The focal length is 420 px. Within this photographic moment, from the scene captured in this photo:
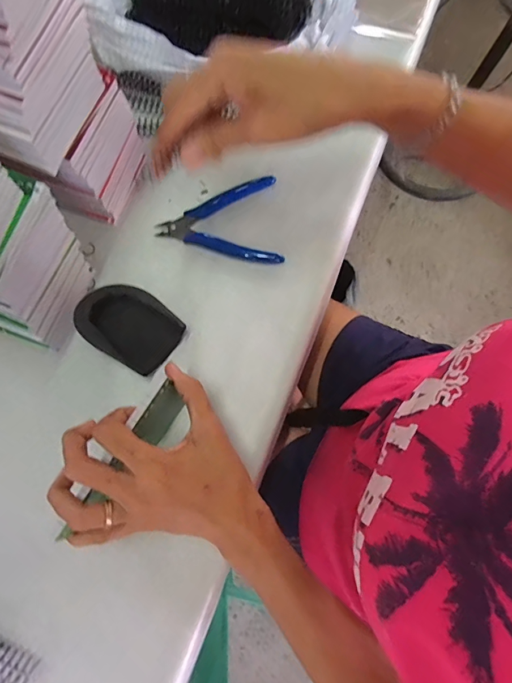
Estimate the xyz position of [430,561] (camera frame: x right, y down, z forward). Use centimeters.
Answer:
(9.3, 11.8, 22.3)

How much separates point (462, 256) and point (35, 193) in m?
1.34

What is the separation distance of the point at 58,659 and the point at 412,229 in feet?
4.29

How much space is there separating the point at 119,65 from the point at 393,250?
1001mm

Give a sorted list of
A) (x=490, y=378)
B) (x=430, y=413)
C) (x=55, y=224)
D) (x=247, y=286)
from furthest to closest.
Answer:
(x=247, y=286), (x=55, y=224), (x=430, y=413), (x=490, y=378)

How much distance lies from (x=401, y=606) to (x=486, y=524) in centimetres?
6.4

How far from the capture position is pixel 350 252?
3.983 ft

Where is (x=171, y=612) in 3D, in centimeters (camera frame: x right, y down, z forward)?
(-6.9, 22.2, 34.1)

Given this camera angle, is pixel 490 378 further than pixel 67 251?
No

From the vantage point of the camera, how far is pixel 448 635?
198mm

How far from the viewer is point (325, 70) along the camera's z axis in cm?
23.9

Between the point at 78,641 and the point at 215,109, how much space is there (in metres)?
0.41

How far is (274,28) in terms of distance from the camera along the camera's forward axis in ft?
1.34

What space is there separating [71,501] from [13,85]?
25.8cm

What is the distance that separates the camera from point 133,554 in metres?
0.35

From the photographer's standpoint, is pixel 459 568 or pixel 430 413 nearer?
pixel 459 568

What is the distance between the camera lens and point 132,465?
27.9 cm

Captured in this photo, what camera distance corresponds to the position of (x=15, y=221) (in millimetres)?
280

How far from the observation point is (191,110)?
0.26m

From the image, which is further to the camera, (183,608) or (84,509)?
(183,608)

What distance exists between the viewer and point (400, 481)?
265mm

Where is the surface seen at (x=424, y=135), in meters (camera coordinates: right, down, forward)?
(0.113, -0.139, 0.281)

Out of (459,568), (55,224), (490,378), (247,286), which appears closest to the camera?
(459,568)
